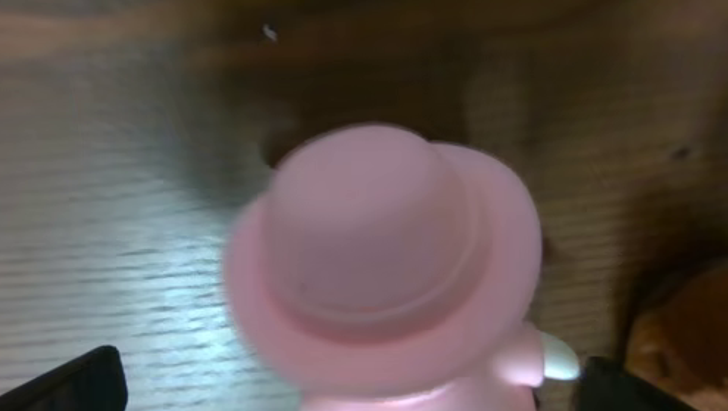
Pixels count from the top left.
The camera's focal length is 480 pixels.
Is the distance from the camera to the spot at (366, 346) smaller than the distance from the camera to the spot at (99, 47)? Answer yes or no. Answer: Yes
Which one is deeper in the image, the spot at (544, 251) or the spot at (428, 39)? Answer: The spot at (544, 251)
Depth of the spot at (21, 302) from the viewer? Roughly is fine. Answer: Approx. 5 in
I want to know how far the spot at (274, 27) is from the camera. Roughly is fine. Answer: Approx. 5 in
